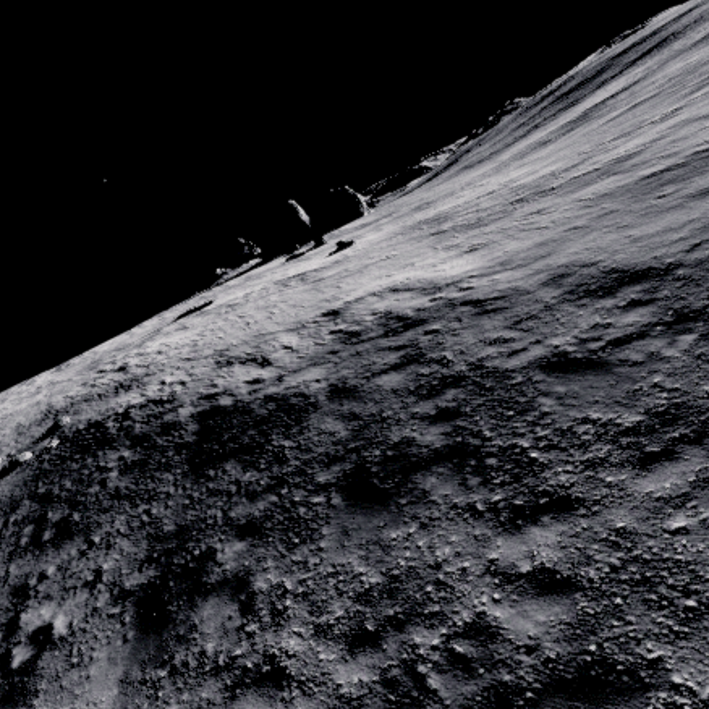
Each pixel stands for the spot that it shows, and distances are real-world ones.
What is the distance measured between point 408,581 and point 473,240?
1532cm

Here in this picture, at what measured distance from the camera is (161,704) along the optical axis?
7299mm

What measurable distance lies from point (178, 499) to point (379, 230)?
36.0m

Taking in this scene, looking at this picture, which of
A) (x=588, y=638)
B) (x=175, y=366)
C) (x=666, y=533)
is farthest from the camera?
(x=175, y=366)

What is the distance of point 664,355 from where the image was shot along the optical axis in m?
7.51

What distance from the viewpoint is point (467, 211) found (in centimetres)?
2728

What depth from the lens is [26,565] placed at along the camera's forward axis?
12.7 m

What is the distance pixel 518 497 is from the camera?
681 cm

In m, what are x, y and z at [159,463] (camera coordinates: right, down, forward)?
(-5.15, 2.89, 14.32)

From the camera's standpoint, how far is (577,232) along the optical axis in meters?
14.1

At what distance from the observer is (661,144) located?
17451 mm

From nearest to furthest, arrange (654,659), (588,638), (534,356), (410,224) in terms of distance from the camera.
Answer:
(654,659)
(588,638)
(534,356)
(410,224)

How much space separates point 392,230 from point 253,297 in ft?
39.6

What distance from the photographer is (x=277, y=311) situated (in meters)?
23.2

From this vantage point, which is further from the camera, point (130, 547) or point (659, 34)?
point (659, 34)

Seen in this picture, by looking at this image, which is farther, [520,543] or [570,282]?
[570,282]

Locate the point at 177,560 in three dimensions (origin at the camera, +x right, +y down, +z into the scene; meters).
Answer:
(-3.29, 3.85, 10.11)

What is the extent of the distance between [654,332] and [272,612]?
7.29 m

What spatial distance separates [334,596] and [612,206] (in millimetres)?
13017

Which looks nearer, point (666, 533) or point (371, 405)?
point (666, 533)

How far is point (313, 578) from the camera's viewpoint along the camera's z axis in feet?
25.7

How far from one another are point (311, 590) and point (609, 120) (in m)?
34.7

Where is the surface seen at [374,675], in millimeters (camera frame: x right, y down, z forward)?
(243, 3560, 5881)
